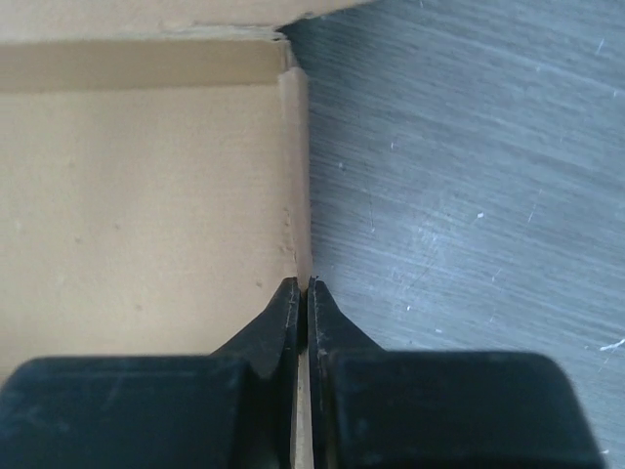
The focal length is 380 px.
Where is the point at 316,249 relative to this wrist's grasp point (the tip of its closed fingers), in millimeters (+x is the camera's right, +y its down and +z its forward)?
(7, -13, 41)

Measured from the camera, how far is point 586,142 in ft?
0.541

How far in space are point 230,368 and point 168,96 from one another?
159mm

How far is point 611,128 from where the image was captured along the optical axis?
0.162 m

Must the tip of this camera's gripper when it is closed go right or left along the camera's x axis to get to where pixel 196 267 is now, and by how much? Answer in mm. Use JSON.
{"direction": "left", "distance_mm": 55}

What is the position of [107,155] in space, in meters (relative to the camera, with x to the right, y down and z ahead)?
(-0.094, -0.039, 0.180)

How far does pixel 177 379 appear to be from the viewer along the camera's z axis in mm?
33

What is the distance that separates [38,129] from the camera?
17.8 centimetres

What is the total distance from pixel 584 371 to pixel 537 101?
0.476 feet

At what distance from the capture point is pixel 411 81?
0.162 m

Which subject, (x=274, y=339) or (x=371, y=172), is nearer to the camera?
(x=274, y=339)

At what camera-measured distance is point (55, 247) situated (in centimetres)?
20.0

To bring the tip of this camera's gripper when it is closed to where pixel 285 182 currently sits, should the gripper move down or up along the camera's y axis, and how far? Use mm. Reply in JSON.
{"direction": "up", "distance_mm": 44}

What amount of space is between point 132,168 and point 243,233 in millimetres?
61

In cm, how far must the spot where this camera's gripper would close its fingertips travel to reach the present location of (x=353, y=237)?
4.9

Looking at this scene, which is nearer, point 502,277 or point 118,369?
point 118,369

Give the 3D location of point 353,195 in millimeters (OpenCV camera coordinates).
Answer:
(21, -20, 180)

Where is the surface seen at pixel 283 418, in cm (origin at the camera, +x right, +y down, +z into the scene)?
(-0.4, 2.8, 6.0)

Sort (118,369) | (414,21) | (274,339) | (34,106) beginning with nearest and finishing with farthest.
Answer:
1. (118,369)
2. (274,339)
3. (414,21)
4. (34,106)

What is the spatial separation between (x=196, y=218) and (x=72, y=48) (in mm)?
86

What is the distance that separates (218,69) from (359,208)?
0.283 ft

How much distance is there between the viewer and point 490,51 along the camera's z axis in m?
0.156

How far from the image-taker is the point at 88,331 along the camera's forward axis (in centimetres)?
21.7

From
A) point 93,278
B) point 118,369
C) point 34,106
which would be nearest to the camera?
point 118,369

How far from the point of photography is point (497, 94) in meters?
0.161

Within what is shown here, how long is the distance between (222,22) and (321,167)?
0.071 meters
